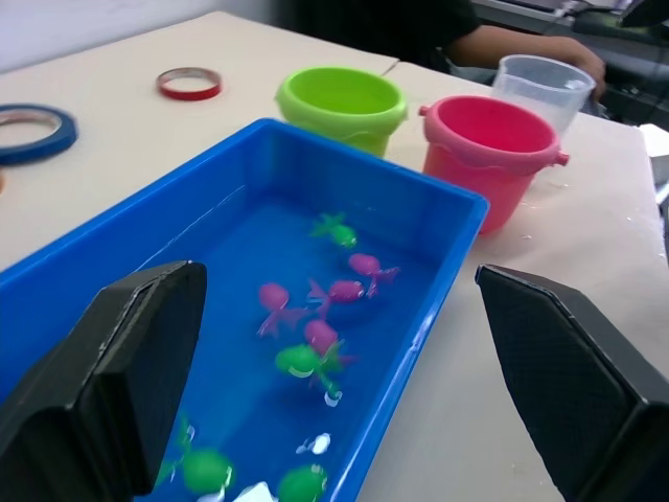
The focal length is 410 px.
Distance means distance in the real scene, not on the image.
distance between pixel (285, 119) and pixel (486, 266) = 31 centimetres.
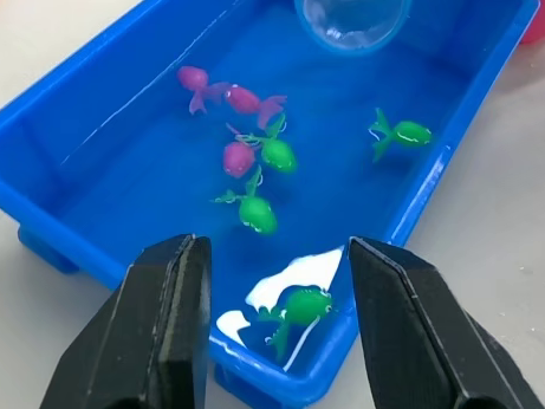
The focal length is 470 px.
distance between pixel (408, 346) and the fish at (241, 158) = 21 centimetres.
